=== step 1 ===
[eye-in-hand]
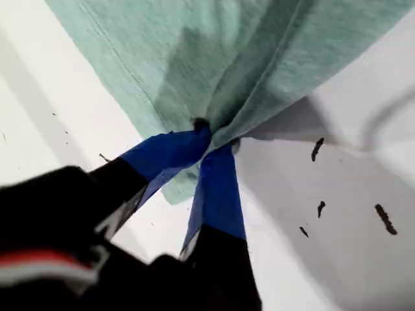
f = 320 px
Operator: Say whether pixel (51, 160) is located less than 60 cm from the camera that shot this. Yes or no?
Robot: yes
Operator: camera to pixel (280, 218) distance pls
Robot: 17.1 cm
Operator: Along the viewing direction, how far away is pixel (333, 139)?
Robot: 13.2 cm
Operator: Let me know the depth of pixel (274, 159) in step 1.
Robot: 15.3 cm
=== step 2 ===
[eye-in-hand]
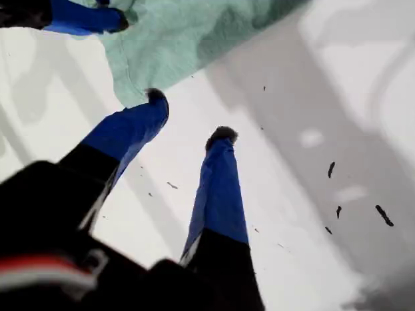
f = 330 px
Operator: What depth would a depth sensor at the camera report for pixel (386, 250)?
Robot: 21.0 cm
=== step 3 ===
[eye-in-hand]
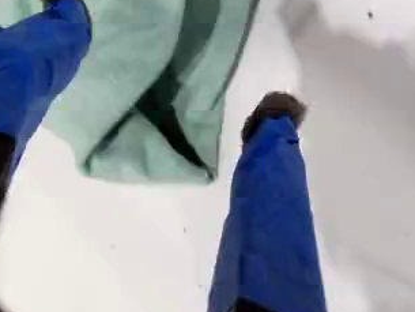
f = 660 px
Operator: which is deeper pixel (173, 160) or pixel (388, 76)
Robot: pixel (173, 160)
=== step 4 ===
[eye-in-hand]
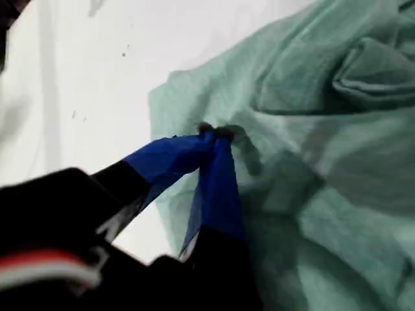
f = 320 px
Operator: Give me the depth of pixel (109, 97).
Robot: 24.2 cm
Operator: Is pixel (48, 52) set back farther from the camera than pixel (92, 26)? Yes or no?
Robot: yes
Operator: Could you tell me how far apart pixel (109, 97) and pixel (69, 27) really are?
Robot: 9.1 cm
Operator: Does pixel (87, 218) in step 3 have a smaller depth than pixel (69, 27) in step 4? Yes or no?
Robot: no
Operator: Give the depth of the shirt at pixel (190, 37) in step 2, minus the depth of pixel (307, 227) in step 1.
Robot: 4.1 cm
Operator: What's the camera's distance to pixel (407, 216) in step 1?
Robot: 13.4 cm
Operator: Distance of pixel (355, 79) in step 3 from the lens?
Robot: 27.1 cm
